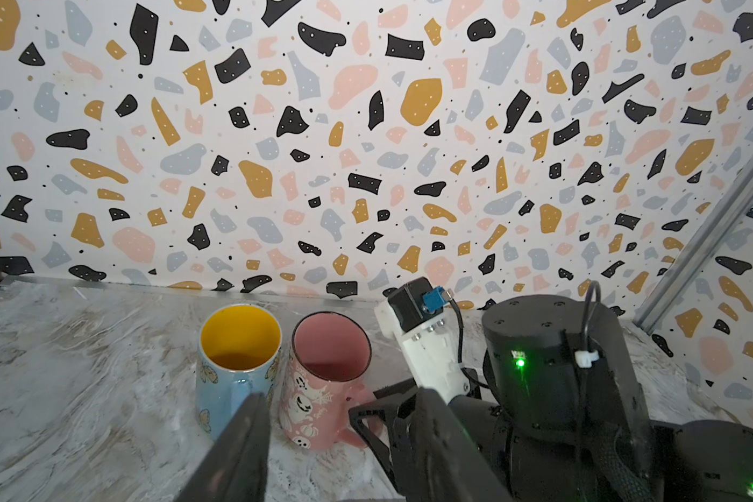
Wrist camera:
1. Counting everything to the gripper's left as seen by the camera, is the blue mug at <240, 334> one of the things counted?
Yes
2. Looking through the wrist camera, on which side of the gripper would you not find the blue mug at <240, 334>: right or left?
Right
